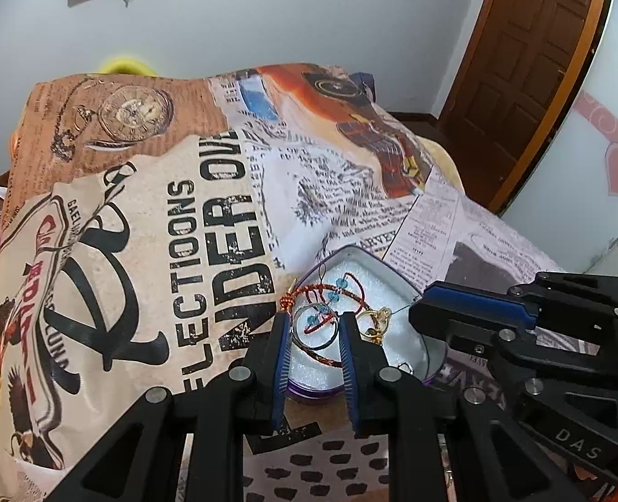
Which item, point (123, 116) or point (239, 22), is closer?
point (123, 116)

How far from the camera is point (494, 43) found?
113.7 centimetres

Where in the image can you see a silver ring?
(315, 326)

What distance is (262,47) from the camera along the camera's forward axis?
3.401 ft

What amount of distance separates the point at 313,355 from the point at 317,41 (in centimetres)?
148.6

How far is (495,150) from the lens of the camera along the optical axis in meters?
1.473

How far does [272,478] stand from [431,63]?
217.3 centimetres

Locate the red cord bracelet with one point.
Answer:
[343, 288]

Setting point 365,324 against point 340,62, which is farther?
point 340,62

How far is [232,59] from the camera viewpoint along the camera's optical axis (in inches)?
40.23

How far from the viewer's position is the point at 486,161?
1573 mm

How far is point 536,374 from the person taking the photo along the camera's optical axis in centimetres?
6.7

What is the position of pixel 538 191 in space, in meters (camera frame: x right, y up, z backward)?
(0.973, 0.254, -0.868)

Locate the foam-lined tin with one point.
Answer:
(398, 281)

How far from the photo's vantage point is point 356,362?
8.7 cm

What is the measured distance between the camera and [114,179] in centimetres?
25.8

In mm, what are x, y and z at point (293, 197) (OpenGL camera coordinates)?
(-13, 46, -233)

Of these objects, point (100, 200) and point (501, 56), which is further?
point (501, 56)

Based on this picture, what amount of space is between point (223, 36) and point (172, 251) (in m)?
1.218

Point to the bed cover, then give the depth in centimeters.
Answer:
[157,240], 18.6 centimeters

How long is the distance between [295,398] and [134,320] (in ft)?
0.367
